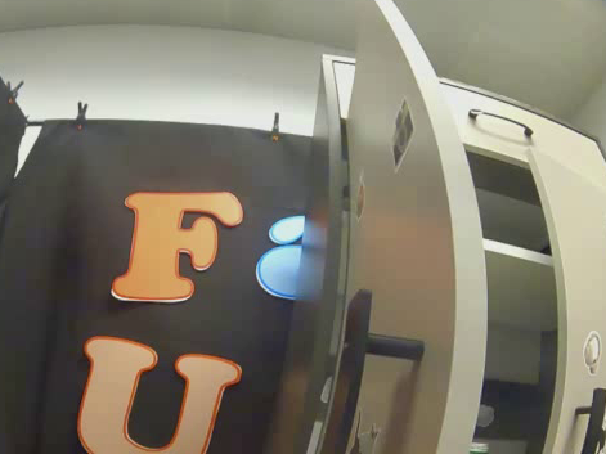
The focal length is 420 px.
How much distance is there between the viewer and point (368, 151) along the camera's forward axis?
1.275 ft

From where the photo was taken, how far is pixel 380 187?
0.333 m

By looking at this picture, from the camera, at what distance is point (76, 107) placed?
114.6 centimetres

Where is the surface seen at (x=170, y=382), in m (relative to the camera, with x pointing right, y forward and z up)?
(-0.250, 0.730, -0.351)

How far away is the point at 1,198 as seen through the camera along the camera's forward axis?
2.595ft

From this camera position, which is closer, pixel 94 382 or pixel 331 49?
pixel 94 382

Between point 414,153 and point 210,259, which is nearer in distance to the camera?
point 414,153

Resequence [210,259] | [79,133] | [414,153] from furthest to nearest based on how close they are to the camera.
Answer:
[79,133], [210,259], [414,153]

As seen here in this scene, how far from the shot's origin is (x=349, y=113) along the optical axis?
1.690 feet

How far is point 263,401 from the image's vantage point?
75.8cm

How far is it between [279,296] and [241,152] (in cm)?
44.9

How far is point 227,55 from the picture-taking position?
4.866 feet

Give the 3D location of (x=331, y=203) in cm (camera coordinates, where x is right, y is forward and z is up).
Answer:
(3.2, 45.5, 2.9)

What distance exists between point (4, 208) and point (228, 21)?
140.1cm

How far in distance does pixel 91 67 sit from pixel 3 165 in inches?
30.35

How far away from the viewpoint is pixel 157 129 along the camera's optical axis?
3.602 ft

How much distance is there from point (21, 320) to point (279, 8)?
1724mm

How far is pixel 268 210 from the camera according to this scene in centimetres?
98.4

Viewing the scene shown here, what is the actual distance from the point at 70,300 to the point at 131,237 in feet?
0.718

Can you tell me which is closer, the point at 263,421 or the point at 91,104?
the point at 263,421

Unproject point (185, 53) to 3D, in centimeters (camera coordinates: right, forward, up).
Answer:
(-37.2, 145.5, 78.5)

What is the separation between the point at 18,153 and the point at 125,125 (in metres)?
0.326

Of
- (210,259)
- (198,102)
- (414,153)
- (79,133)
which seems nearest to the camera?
(414,153)
